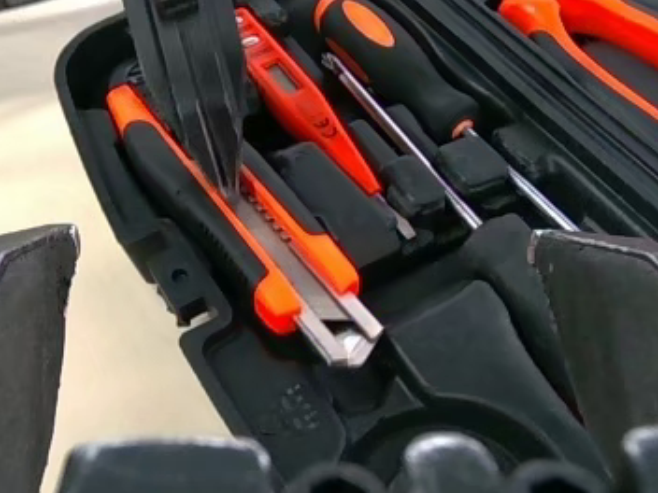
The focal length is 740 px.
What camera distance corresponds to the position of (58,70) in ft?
0.830

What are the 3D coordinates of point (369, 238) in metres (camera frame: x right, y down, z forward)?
(0.012, -0.003, 0.226)

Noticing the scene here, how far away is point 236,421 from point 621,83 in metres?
0.183

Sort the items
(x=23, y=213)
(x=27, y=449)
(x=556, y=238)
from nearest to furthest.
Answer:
(x=27, y=449) < (x=556, y=238) < (x=23, y=213)

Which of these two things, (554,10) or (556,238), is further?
(554,10)

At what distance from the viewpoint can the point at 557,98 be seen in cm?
25.7

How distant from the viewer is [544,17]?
27.7cm

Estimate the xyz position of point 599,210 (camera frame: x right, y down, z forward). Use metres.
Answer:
(0.082, -0.011, 0.236)

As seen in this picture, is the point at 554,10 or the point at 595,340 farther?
the point at 554,10

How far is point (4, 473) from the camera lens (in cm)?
6.9

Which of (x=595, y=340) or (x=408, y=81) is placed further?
(x=408, y=81)

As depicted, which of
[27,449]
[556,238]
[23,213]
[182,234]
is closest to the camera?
[27,449]

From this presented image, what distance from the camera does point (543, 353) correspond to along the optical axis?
0.203m

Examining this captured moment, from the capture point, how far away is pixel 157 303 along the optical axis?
233 millimetres

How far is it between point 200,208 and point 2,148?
102 mm

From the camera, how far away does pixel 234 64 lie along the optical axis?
0.698ft

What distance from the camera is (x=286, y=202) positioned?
22.4cm

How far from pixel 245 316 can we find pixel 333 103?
98 millimetres

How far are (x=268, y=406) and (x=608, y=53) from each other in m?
0.185

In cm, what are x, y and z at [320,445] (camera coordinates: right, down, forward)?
(-0.2, 4.9, 18.6)

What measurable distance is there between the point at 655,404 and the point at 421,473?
3.7 cm

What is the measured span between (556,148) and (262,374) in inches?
4.87

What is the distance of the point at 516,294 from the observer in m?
0.213
